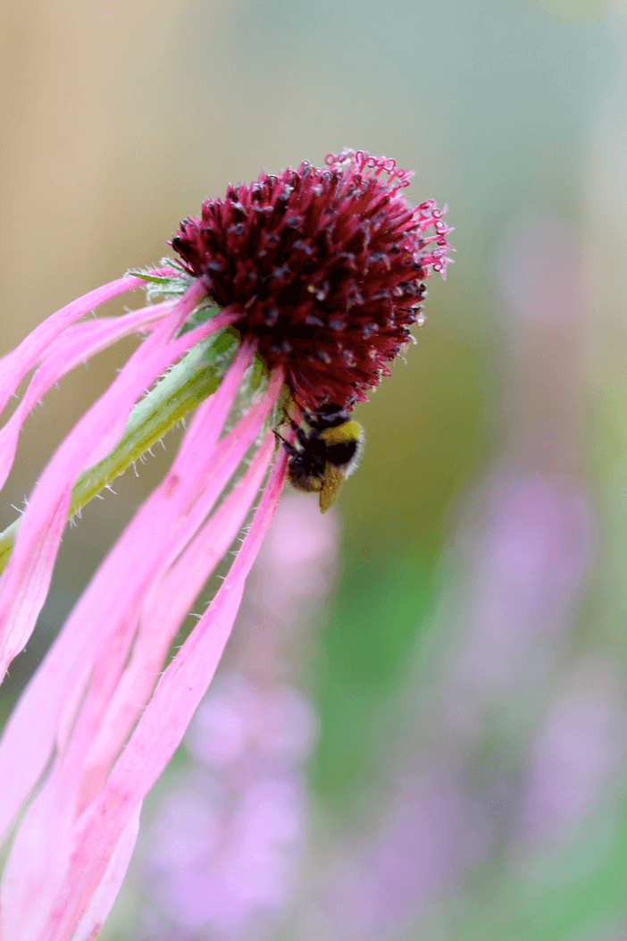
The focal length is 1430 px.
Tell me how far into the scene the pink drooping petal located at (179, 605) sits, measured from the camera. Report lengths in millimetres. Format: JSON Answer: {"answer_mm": 139}
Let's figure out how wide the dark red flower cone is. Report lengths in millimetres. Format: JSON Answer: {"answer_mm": 28}
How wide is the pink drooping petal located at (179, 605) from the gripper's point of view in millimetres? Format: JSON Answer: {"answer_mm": 6}
